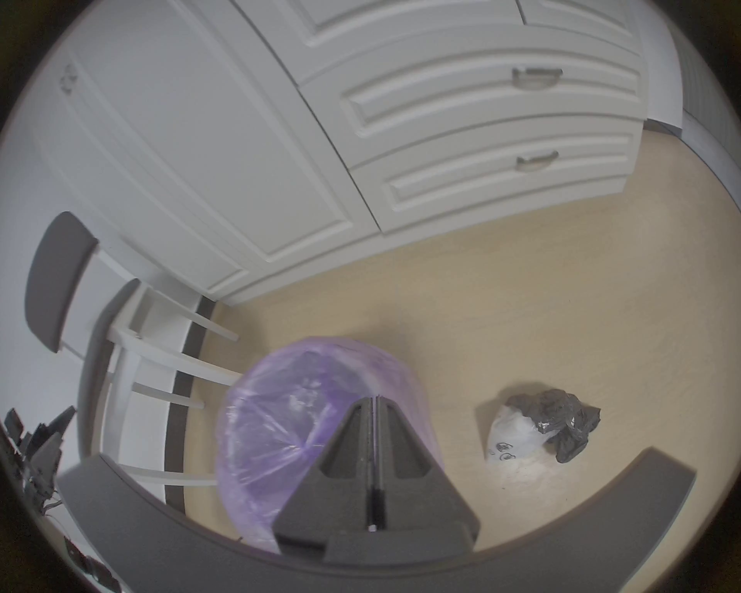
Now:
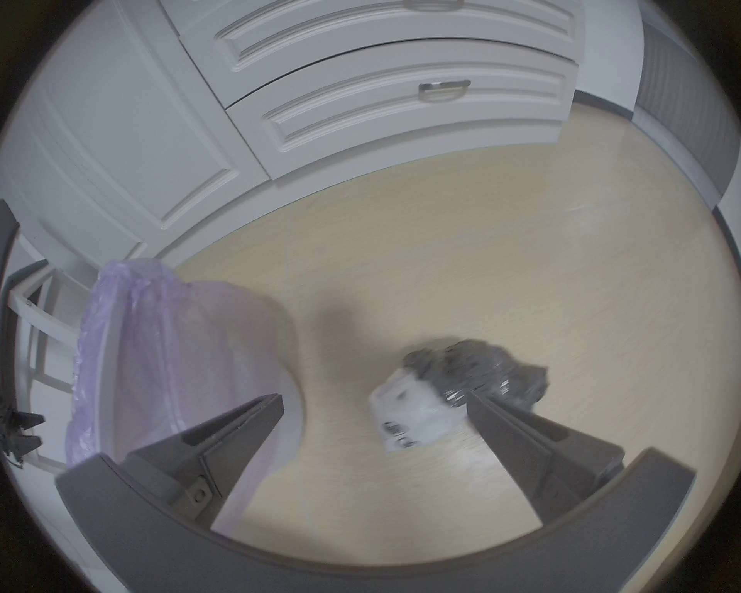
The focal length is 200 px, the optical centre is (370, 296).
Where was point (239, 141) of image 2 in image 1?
[358, 198]
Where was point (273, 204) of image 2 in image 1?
[376, 249]
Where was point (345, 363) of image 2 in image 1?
[458, 398]
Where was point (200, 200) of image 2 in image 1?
[311, 243]
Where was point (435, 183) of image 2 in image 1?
[524, 244]
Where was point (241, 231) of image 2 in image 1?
[344, 269]
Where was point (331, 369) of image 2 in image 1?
[446, 403]
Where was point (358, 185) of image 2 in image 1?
[455, 239]
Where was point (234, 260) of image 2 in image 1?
[343, 298]
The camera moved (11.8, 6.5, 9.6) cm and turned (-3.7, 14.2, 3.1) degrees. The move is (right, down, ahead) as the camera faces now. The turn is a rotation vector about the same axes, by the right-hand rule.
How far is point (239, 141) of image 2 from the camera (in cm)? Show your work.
In image 1: (358, 198)
Lens distortion: too large to triangulate
Depth: about 28.5 cm
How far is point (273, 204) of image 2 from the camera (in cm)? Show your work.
In image 1: (376, 249)
Lens distortion: too large to triangulate
Depth: about 45.0 cm
